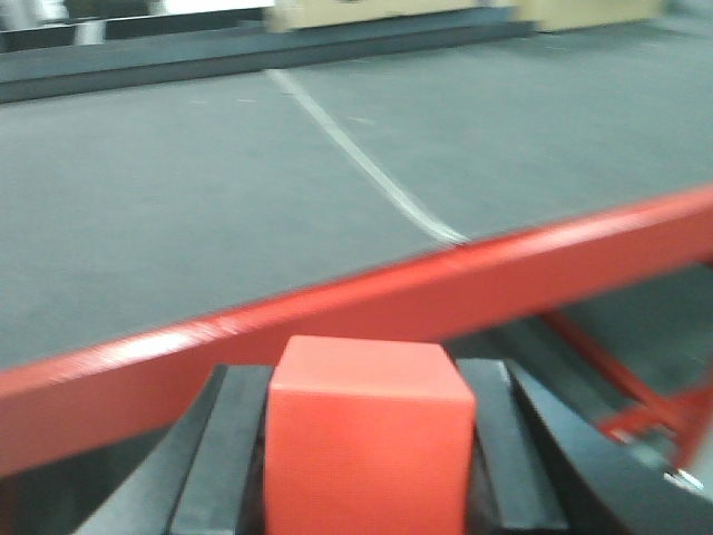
**Based on this photo, what's the distance between the magnetic block at (368, 435) and the point at (481, 76)? Give it in centimeters. Answer in JSON.**
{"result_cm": 122.7}

**What's the camera depth reading for the magnetic block at (368, 435)? Give it in centimeters. Answer in JSON.**
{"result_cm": 8.8}

**How far does the point at (176, 101) lie from the point of view of this shot? Give it in centimeters. Answer in JSON.**
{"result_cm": 115.7}

**Does the point at (452, 307) or the point at (236, 113) sit farther from the camera? Answer in JSON.**
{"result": "point at (236, 113)"}

**I need the actual distance from the point at (236, 113) to the point at (418, 242), not the on-screen one. Give it in centimeters. Answer in JSON.**
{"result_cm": 59.0}

